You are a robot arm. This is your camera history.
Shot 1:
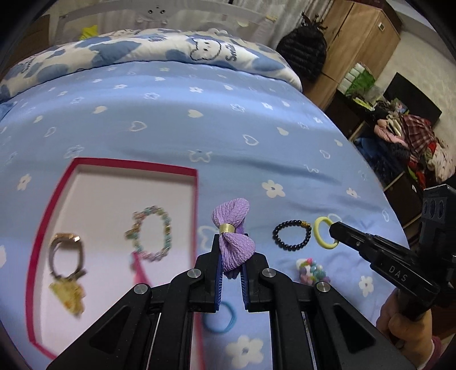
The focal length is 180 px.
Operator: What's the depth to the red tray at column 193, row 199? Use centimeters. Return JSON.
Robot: {"estimate_cm": 24}
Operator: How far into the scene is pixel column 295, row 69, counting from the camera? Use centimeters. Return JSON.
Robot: {"estimate_cm": 155}
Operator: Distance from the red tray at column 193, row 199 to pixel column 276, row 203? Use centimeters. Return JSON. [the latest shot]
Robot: {"estimate_cm": 14}
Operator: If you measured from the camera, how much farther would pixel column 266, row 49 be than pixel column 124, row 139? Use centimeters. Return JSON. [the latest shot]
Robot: {"estimate_cm": 66}
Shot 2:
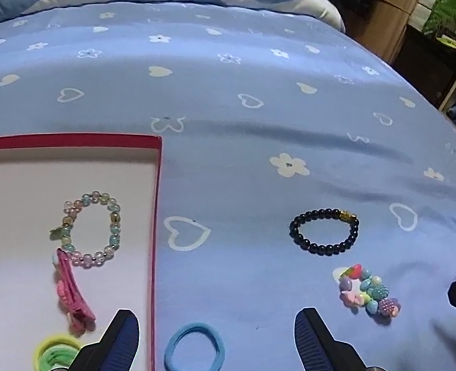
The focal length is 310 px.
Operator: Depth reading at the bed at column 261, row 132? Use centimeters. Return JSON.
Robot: {"estimate_cm": 37}
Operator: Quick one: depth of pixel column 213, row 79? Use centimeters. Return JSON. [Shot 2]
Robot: {"estimate_cm": 46}
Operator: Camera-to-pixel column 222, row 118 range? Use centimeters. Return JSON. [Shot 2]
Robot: {"estimate_cm": 38}
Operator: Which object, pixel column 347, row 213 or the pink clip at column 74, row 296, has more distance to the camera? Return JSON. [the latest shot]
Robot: {"estimate": "pixel column 347, row 213"}
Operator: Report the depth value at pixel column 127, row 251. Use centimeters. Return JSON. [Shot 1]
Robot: {"estimate_cm": 17}
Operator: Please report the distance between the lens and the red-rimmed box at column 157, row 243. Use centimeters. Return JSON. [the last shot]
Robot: {"estimate_cm": 23}
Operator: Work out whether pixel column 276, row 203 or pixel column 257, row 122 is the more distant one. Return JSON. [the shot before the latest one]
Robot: {"estimate": "pixel column 257, row 122"}
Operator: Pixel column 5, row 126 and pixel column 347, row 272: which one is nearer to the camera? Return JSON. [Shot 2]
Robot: {"estimate": "pixel column 347, row 272"}
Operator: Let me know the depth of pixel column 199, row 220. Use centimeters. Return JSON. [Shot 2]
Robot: {"estimate_cm": 26}
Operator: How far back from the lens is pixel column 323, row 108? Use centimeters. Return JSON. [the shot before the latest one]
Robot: {"estimate_cm": 163}
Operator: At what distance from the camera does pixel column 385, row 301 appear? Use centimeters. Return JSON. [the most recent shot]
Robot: {"estimate_cm": 21}
